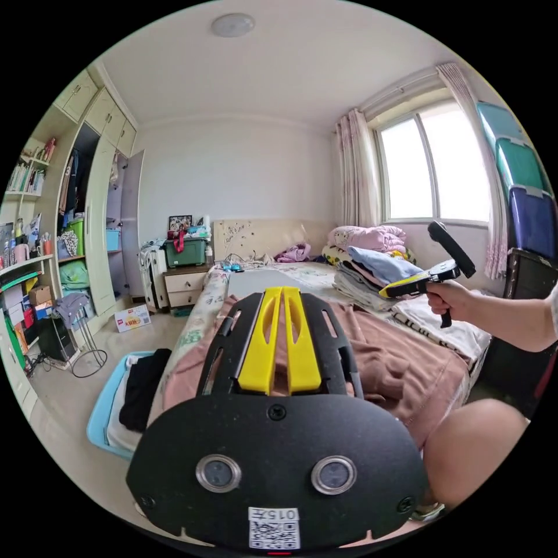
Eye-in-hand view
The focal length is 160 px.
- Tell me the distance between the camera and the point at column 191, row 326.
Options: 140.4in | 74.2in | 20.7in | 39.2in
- 20.7in
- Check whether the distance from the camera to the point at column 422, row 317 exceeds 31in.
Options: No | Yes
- No
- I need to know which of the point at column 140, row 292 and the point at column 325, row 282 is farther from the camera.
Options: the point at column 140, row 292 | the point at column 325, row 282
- the point at column 140, row 292
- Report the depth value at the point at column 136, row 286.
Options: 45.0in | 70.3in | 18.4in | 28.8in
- 70.3in
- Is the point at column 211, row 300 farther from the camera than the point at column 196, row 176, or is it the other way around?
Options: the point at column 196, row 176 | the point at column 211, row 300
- the point at column 196, row 176
